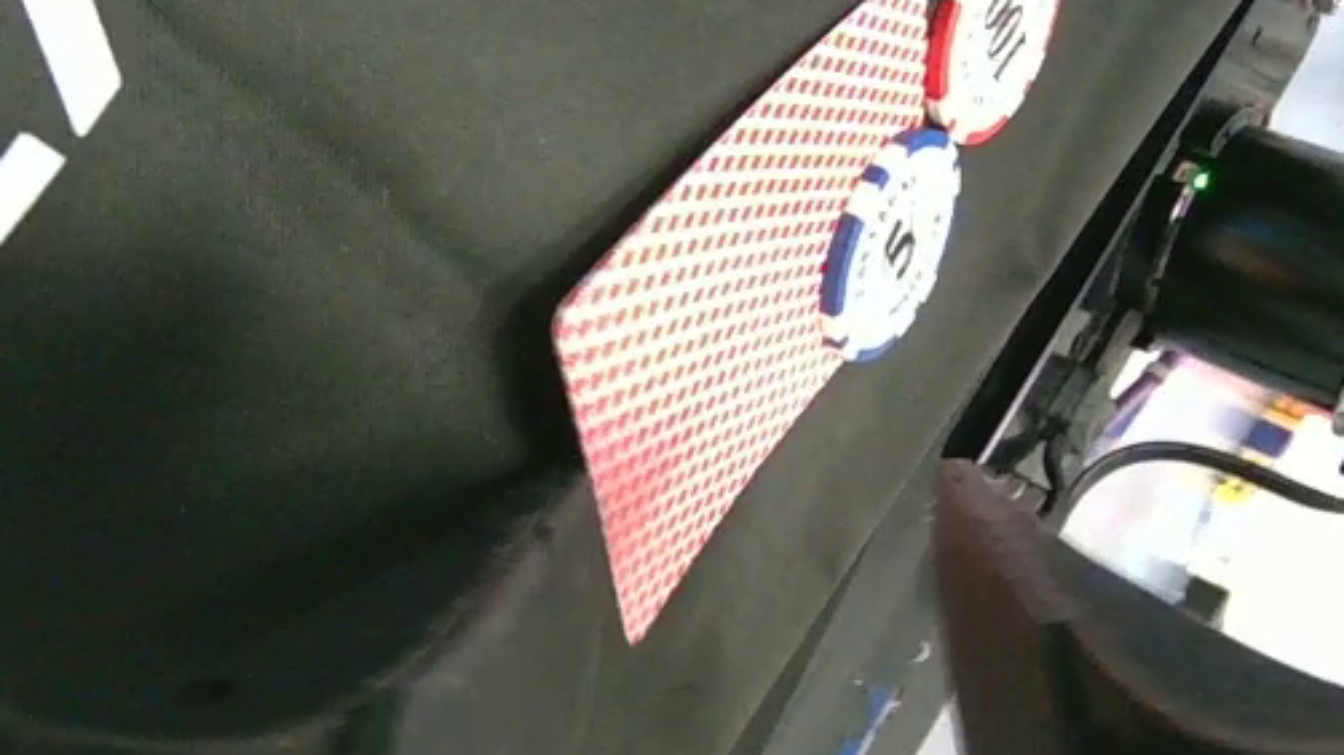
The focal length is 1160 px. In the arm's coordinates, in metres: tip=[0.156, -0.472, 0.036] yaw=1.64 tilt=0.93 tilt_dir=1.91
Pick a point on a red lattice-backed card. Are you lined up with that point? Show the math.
Red lattice-backed card: at (694, 354)
Where the gripper would land if lowered vertically: (654, 418)
Gap right in the picture ≈ 0.008 m
Gap up in the picture ≈ 0.005 m
Picture right, in the arm's axes = (cos(yaw), sin(yaw)) = (cos(1.64), sin(1.64)) = (-0.069, 0.998)
Picture up, in the arm's axes = (-sin(yaw), cos(yaw)) = (-0.998, -0.069)
Move = gap right × picture right + gap up × picture up = 0.008 × (-0.069, 0.998) + 0.005 × (-0.998, -0.069) = (-0.006, 0.008) m
Target = tip + move = (0.156, -0.472) + (-0.006, 0.008) = (0.150, -0.464) m
Distance to move = √((-0.006)² + 0.008²) = 0.010 m
Lined up (within 0.02 m)? 0.010 < 0.02, so yes
